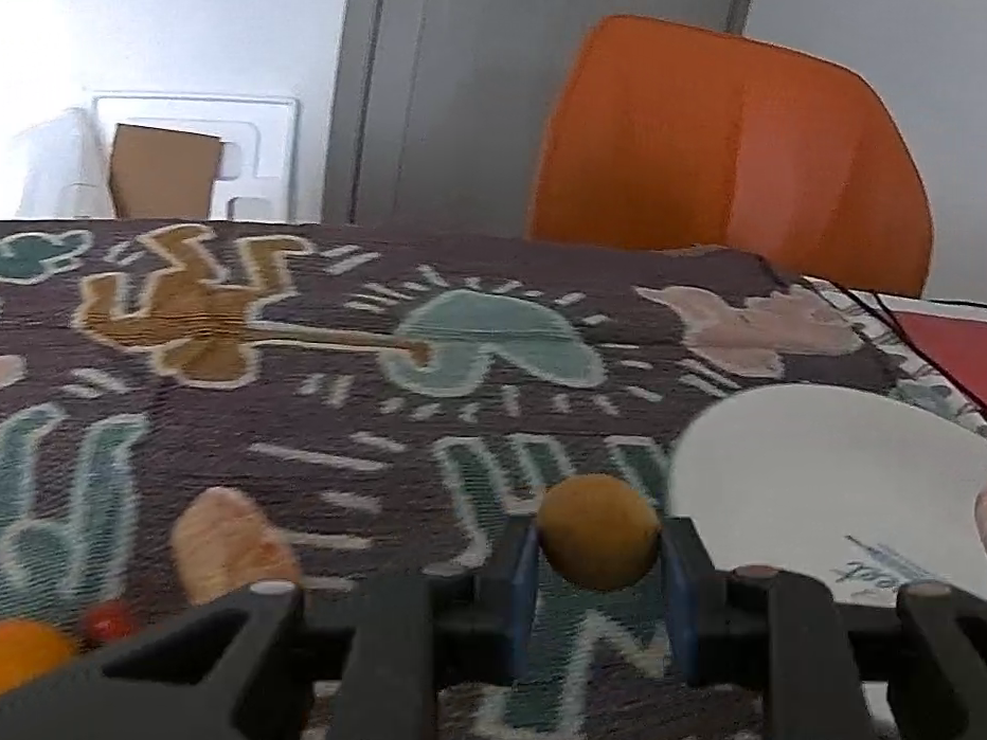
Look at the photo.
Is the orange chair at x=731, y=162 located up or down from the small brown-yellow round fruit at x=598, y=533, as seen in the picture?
up
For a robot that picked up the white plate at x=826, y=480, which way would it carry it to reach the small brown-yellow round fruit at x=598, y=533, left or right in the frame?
left
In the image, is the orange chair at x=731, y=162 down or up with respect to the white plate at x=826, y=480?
up
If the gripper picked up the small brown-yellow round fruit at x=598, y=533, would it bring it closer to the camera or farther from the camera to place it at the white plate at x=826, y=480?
farther
